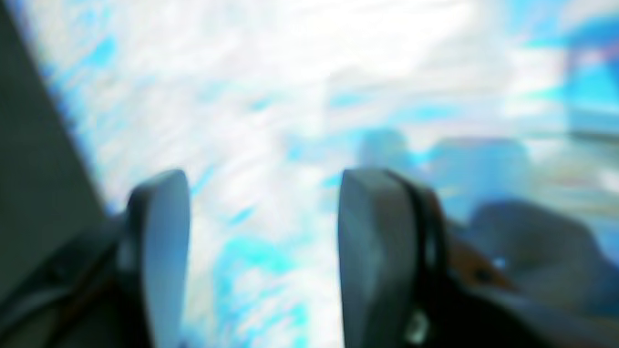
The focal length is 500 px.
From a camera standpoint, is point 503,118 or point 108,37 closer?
point 503,118

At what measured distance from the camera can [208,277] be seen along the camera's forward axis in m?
0.331

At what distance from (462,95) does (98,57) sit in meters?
0.337

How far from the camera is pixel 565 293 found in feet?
0.530

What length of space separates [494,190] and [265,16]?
142 mm

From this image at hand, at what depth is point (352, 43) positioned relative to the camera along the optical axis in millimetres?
213

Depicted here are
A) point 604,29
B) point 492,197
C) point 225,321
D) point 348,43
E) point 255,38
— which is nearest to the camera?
point 604,29

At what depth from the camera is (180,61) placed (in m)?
0.319

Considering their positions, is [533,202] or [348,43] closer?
[533,202]

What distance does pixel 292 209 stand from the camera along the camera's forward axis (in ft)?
0.841

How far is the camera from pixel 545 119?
0.161 metres

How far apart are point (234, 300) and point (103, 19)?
0.250m

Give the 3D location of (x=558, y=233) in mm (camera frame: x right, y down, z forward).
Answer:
(79, 20, 161)

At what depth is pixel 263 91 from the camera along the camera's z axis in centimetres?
26.2

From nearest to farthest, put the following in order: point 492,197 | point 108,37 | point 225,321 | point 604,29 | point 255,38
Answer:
1. point 604,29
2. point 492,197
3. point 255,38
4. point 225,321
5. point 108,37

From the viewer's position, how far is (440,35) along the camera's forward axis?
184mm

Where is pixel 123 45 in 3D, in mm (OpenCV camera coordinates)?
(-141, -96, 377)

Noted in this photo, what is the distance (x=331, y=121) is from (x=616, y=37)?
112 mm

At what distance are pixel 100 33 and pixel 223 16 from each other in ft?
0.584

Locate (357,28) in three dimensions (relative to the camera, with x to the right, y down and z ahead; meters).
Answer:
(0.019, -0.058, 0.211)

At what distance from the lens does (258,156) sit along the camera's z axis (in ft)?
0.893

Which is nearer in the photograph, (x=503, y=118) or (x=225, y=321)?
(x=503, y=118)

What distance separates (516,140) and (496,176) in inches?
0.54
